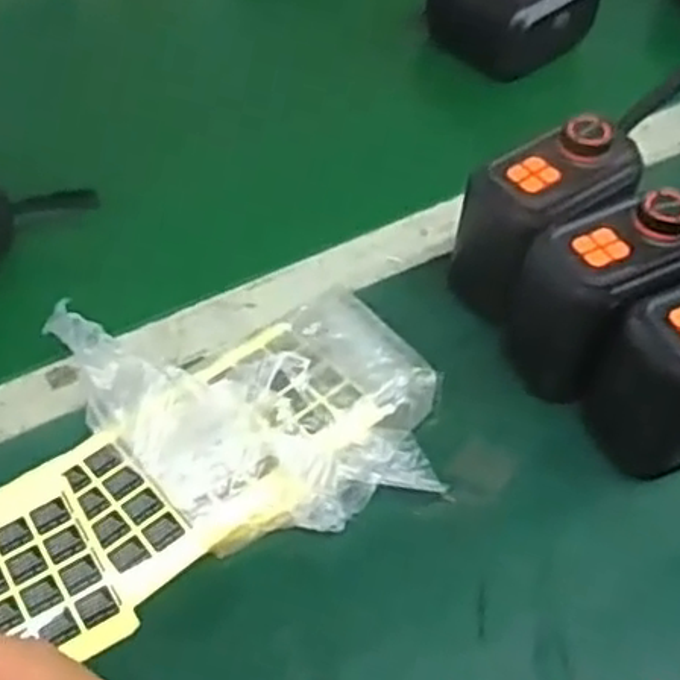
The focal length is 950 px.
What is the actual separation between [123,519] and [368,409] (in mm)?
136

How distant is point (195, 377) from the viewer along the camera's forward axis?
49.4cm

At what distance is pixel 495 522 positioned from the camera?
19.10 inches

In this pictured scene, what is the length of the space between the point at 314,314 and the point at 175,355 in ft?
0.262

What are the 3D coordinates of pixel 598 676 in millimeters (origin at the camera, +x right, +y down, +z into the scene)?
(124, 165, 472)

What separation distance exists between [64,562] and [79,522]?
21 millimetres

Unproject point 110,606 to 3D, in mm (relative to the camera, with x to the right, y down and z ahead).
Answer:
(-109, 126, 431)

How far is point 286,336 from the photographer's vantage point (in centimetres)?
51.3

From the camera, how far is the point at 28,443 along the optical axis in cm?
48.3

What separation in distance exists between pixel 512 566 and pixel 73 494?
0.729 ft

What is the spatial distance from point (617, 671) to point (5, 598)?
298mm

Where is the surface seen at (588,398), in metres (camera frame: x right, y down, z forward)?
(0.124, 0.031, 0.504)

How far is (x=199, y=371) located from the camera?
1.628ft

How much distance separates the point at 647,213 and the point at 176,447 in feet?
0.841

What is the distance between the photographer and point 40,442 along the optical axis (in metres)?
0.483

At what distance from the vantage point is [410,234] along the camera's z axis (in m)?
0.581

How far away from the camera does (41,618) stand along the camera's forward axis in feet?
1.379

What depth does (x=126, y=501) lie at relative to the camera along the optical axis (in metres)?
0.459
